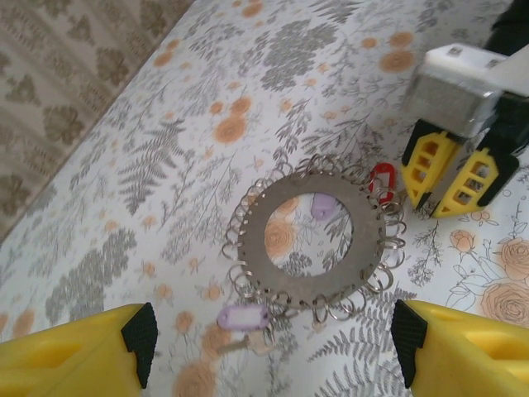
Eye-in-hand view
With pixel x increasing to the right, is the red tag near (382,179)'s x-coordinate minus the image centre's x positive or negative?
Positive
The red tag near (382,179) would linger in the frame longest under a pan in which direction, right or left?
Right
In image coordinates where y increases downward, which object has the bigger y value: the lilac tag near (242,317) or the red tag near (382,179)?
The lilac tag
